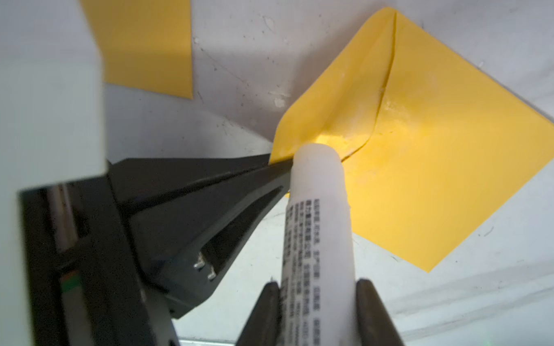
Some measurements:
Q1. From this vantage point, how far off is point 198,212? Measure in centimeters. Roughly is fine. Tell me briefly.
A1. Approximately 11 centimeters.

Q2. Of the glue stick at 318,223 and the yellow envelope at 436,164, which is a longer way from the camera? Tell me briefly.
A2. The yellow envelope is further away.

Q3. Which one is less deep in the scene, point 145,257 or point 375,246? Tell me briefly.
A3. Point 145,257 is in front.

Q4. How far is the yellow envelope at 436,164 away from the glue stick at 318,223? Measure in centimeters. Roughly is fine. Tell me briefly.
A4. Best guess: 9 centimeters.

